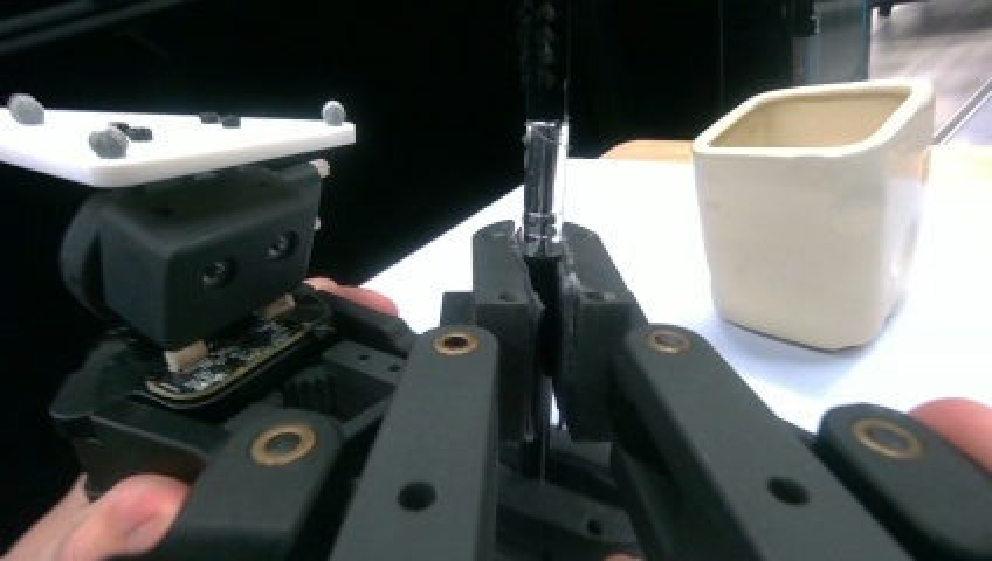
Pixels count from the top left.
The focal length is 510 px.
<question>Which side should I shove the cup from, left or right, so it slides out of the frame across the closer side edge? Format: JSON</question>
<answer>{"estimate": "left"}</answer>
<question>If this image were split down the middle into two tiles, which tile would lack the cup, right or left? Format: JSON</question>
<answer>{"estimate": "left"}</answer>
